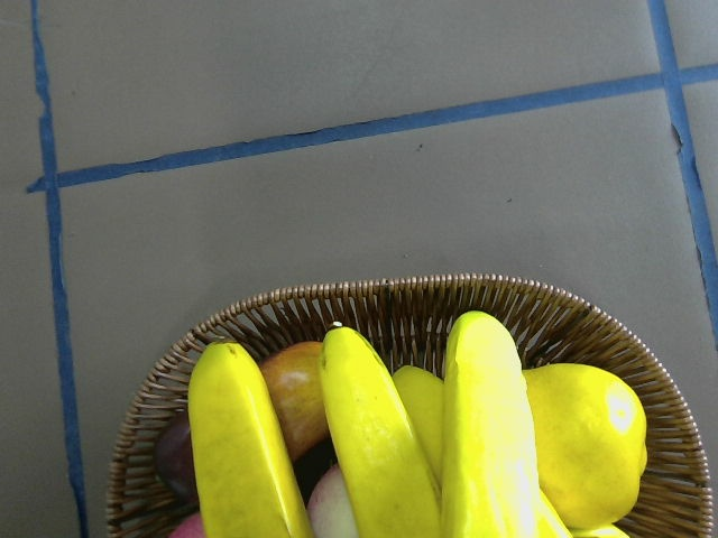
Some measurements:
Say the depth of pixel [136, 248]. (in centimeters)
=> Looks like 33.5 centimeters.
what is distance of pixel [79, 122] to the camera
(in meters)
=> Depth: 0.344 meters.
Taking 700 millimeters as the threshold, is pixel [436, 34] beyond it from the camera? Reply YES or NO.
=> NO.
